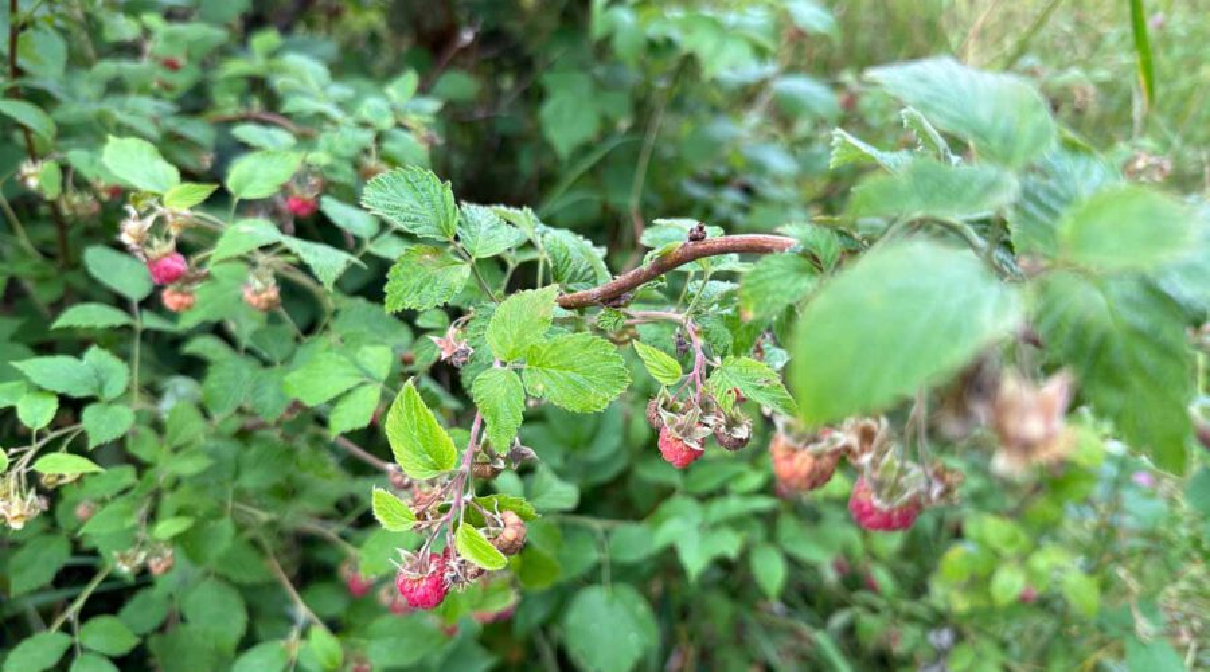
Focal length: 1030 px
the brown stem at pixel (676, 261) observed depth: 10 in
